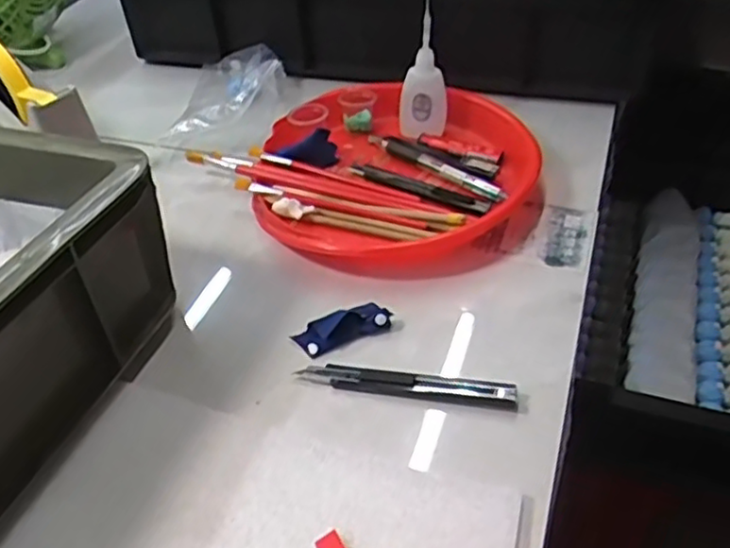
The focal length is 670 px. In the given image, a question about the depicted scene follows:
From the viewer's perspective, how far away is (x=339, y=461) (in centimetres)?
39.0

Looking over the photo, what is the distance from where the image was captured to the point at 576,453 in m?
0.619

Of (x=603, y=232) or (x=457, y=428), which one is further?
(x=603, y=232)

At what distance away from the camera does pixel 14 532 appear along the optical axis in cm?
37.1

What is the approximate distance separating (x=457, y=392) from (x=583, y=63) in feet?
1.238

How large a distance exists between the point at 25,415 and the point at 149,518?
0.308 feet

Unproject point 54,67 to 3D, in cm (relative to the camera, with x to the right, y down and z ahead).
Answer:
(-38.4, -25.5, 83.0)

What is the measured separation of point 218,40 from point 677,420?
0.617 m

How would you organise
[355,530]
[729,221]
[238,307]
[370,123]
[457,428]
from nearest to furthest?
[355,530] → [457,428] → [238,307] → [370,123] → [729,221]

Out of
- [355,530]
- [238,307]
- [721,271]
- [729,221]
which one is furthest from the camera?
[729,221]

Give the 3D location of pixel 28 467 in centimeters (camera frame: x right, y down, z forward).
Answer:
(-19.7, 11.3, 39.3)

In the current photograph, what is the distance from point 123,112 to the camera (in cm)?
72.3

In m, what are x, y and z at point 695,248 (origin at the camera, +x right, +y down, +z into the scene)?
(0.385, -0.030, 0.782)

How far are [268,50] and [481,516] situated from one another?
550mm

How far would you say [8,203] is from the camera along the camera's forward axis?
19.03 inches

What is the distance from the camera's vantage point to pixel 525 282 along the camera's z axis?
499mm

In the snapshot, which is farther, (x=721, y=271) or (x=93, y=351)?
(x=721, y=271)

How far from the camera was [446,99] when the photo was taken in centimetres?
63.8

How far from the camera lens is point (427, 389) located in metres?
0.423

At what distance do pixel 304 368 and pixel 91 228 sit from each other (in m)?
0.158

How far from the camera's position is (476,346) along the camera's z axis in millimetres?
446

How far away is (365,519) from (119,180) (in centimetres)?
24.1

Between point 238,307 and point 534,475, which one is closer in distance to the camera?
point 534,475
